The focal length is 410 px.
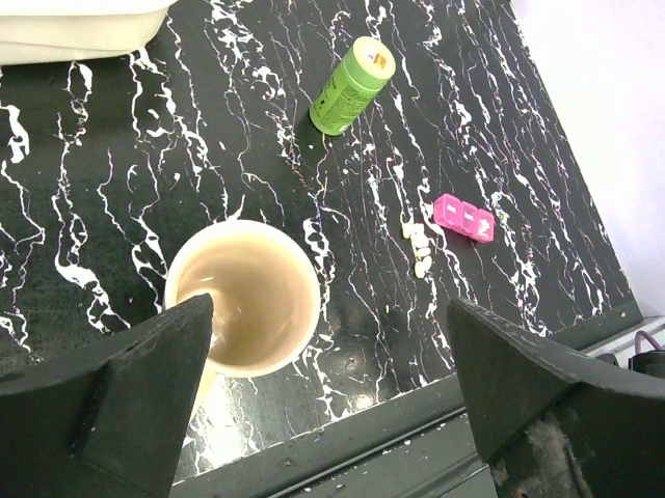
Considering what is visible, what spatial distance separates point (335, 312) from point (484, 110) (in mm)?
441

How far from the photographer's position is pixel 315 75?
19.65 inches

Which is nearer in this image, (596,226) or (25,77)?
(25,77)

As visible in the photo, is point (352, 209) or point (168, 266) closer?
point (168, 266)

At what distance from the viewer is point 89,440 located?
0.074 metres

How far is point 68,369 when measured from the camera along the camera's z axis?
0.077 metres

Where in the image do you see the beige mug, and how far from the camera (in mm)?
(255, 301), 332 mm

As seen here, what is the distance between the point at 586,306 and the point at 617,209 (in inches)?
9.60

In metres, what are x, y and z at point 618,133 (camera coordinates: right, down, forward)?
(0.513, -0.216, 0.722)

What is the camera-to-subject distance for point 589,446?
6.8 centimetres

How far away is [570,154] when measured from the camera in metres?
0.729

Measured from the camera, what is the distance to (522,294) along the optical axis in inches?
21.78

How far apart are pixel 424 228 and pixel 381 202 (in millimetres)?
65

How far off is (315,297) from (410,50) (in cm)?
49.8

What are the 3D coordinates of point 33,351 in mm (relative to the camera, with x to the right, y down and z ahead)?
(-218, 72, 291)

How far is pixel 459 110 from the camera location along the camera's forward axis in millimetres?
613

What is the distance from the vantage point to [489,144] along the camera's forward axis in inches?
24.49

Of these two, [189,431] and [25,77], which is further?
[25,77]
